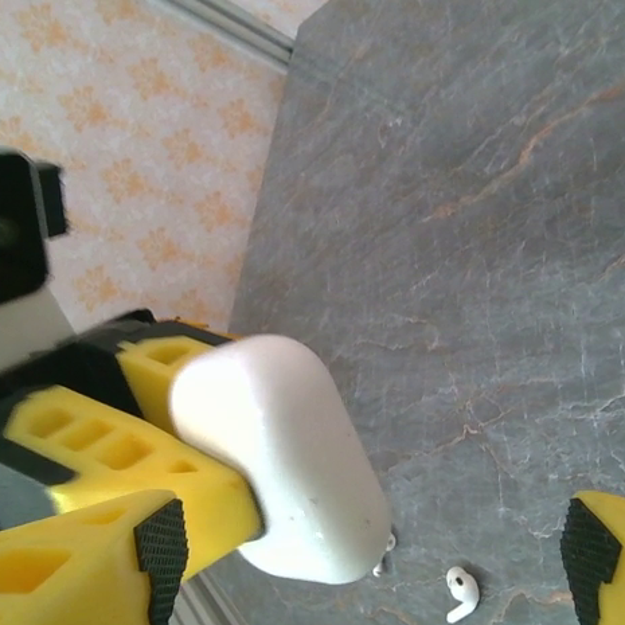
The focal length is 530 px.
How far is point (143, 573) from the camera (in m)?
0.078
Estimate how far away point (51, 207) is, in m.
0.158
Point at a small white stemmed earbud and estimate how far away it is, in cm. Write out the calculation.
Pixel: (461, 581)
Endpoints: (463, 569), (463, 617)
Size in pixels = 617 - 569 = 48 px
Real size: about 2.7 cm
Depth = focal length * real size / size in pixels = 530 * 2.7 / 48 = 29.8 cm
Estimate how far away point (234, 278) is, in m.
0.775
